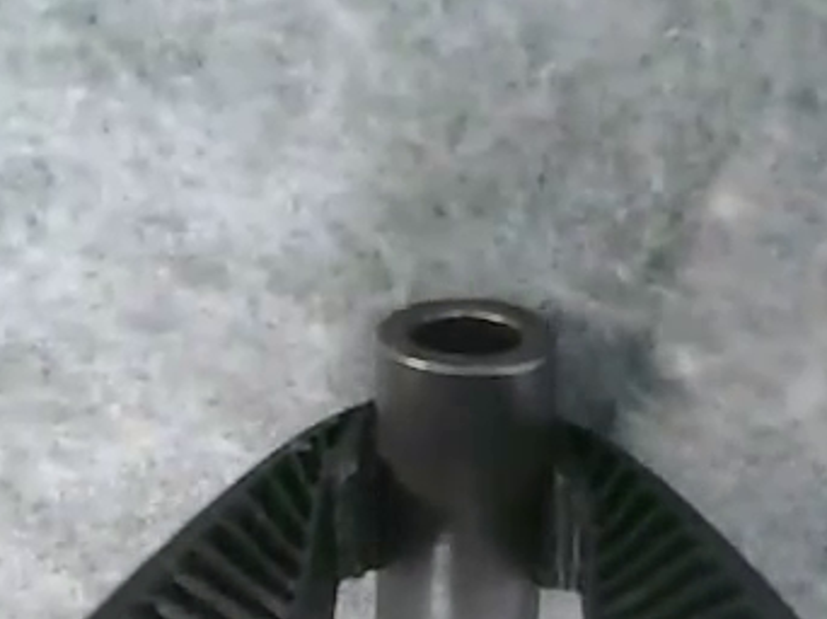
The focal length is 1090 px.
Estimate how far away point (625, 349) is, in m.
0.122
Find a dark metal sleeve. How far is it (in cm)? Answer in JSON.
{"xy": [467, 380], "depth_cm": 10.5}
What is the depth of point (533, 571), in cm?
11.7
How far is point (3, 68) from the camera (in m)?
0.114
